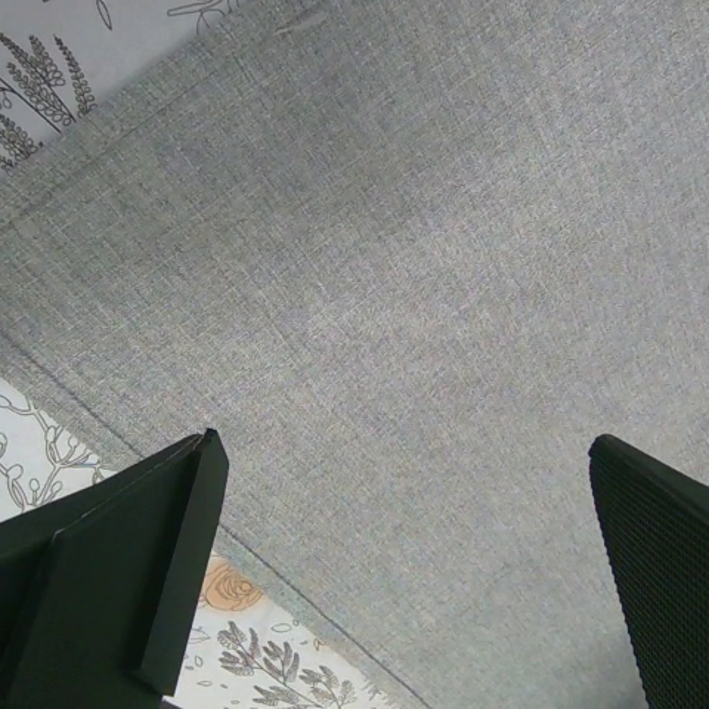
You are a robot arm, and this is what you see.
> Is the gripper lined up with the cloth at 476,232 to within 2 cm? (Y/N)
N.
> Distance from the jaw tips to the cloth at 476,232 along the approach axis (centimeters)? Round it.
About 10 cm along the axis.
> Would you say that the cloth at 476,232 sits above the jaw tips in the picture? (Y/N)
Y.
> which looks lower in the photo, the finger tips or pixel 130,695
Pixel 130,695 is lower in the photo.
